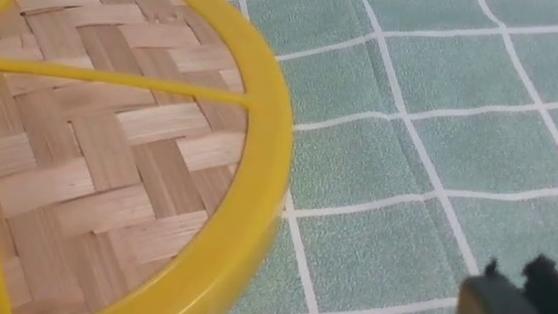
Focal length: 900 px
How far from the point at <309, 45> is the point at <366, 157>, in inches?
roughly 2.4 inches
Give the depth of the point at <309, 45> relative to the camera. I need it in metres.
roughly 0.345 metres
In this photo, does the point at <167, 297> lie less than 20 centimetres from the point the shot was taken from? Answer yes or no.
no
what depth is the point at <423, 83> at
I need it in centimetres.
roughly 33.3 centimetres
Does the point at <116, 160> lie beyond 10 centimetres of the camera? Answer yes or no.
yes
